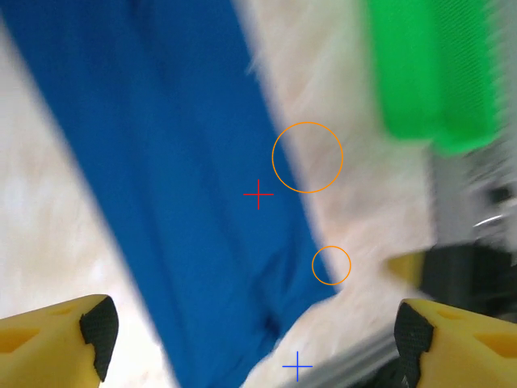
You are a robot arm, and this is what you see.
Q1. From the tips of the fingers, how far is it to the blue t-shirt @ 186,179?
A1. about 243 millimeters

